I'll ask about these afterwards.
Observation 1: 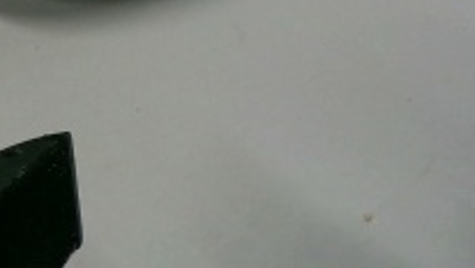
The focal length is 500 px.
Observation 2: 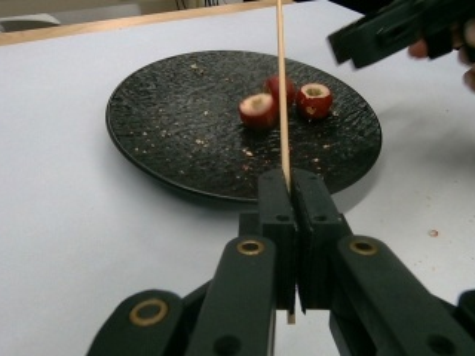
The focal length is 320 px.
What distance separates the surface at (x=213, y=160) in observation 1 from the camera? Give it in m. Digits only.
0.147

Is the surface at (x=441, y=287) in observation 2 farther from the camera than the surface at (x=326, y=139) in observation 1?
Yes

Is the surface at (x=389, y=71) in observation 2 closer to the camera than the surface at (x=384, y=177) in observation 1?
No

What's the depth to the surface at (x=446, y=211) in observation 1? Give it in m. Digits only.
0.119

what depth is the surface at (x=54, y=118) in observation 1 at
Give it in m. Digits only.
0.174

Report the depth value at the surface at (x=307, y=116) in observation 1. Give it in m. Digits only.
0.147

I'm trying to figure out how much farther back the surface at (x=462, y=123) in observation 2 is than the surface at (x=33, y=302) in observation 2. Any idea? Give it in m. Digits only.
0.149

